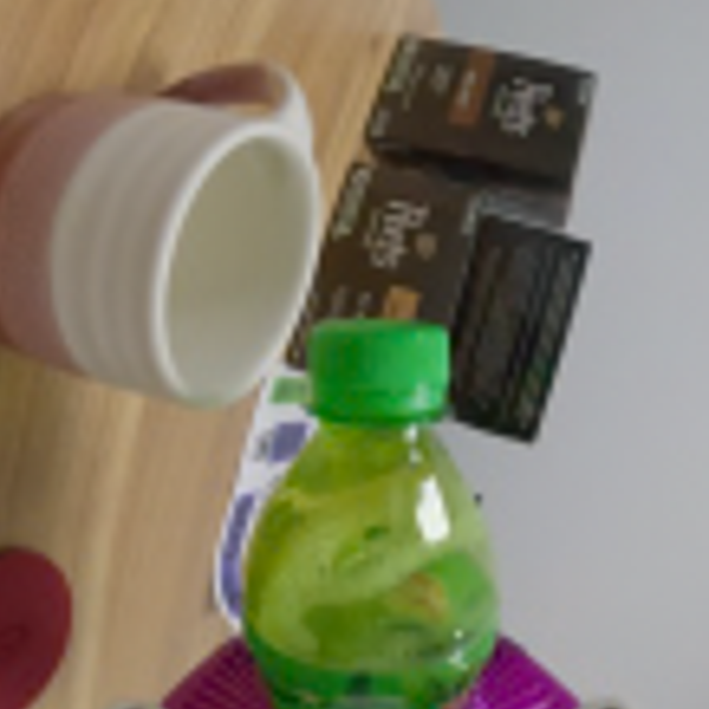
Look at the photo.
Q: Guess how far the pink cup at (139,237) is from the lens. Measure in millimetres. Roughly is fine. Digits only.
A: 104
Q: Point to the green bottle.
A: (367,647)
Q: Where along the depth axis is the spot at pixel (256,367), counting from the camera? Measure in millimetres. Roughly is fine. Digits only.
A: 157
